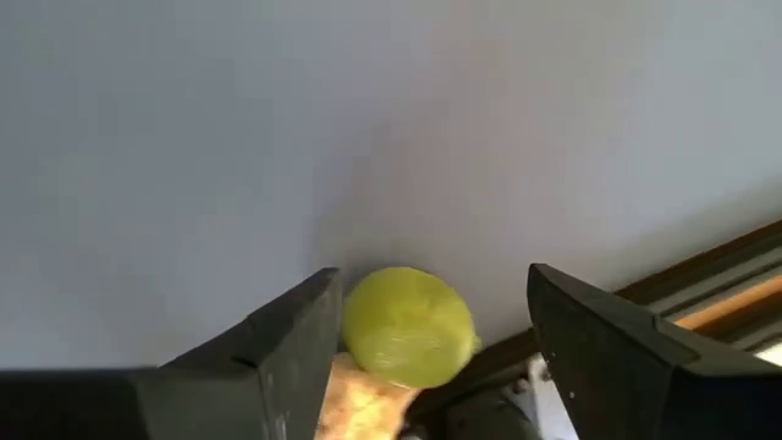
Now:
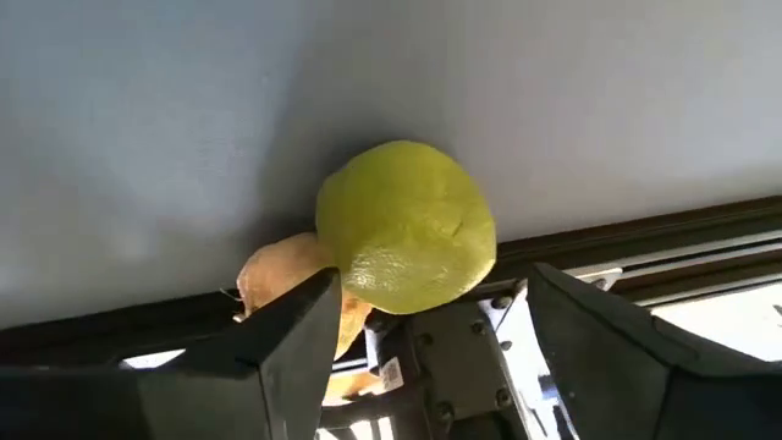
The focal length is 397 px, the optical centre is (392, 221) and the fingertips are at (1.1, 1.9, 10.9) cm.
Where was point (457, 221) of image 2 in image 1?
[427, 300]
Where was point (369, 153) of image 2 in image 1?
[370, 275]
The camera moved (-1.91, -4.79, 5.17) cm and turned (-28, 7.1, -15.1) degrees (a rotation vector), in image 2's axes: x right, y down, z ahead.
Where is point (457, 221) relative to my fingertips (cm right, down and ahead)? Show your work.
Same point in image 1: (427, 300)
Lens distortion: small
With the camera's turn undone = (427, 300) rotated by (28, -7.1, 15.1) degrees = (382, 104)
Parallax in y = 104 - 221 = -117 px
Pixels from centre = 104 - 221 = -117 px
Depth = (focal length · move down - pixels from centre · move ahead) / parallax = (397 · (-4.79) - (-117) · 5.17) / (-117) = (-1901.63 - (-604.89)) / (-117) = -1296.74 / (-117) = 11.1 cm
Right of the camera = (x - centre x) · depth / focal length = (457 - 392) · 11.1 / 397 = 1.8 cm
Down from the camera = (y - centre y) · depth / focal length = (221 - 221) · 11.1 / 397 = 0.0 cm
Offset = (right, down, depth) - fingertips = (1.8, 0.0, 11.1) - (1.1, 1.9, 10.9) = (0.7, -1.9, 0.2) cm
Between the fingers? maybe
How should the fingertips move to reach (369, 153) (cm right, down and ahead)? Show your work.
Same point in image 1: (370, 275)
Lens distortion: small
With the camera's turn undone = (370, 275) rotated by (28, -7.1, 15.1) degrees = (330, 60)
Parallax in y = 60 - 153 = -93 px
Pixels from centre = 60 - 221 = -161 px
Depth = (focal length · move down - pixels from centre · move ahead) / parallax = (397 · (-4.79) - (-161) · 5.17) / (-93) = (-1901.63 - (-832.37)) / (-93) = -1069.26 / (-93) = 11.5 cm
Right of the camera = (x - centre x) · depth / focal length = (369 - 392) · 11.5 / 397 = -0.7 cm
Down from the camera = (y - centre y) · depth / focal length = (153 - 221) · 11.5 / 397 = -2.0 cm
Offset = (right, down, depth) - fingertips = (-0.7, -2.0, 11.5) - (1.1, 1.9, 10.9) = (-1.8, -3.9, 0.6) cm
Between the fingers? no
